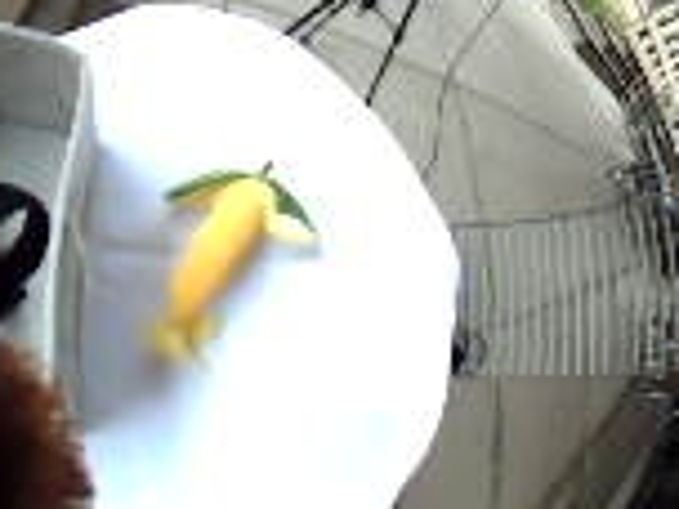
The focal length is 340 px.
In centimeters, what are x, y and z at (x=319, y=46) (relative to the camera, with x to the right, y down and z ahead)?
(-8.7, -103.4, 148.8)

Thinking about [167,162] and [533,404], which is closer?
[167,162]

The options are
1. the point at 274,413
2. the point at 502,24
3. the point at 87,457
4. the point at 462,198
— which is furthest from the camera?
the point at 502,24

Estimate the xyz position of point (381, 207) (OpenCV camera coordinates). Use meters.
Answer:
(0.066, -0.071, 0.518)

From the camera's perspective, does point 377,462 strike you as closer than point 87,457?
No

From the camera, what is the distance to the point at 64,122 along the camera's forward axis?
25.2 cm

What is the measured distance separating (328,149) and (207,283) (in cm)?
26.5

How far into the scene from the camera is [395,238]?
0.526 meters

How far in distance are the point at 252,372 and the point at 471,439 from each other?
6.315 ft

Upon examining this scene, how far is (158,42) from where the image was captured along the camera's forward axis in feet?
1.139

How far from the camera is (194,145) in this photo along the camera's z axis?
37.1cm

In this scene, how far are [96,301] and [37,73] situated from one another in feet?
0.744

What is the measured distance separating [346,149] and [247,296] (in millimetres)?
262

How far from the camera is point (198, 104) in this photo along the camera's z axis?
37.7 centimetres

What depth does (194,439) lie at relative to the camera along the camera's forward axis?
13.15 inches

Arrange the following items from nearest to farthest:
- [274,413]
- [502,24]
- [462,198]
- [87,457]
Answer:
[87,457]
[274,413]
[462,198]
[502,24]

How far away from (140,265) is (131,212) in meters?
0.060

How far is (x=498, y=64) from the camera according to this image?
2535 mm

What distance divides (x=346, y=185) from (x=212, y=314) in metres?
0.260

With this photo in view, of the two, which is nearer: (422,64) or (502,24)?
(422,64)

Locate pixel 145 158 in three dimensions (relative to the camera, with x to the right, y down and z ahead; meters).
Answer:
(-0.221, -0.106, 0.336)

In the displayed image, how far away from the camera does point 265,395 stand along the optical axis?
0.387 metres

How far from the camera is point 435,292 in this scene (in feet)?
1.855
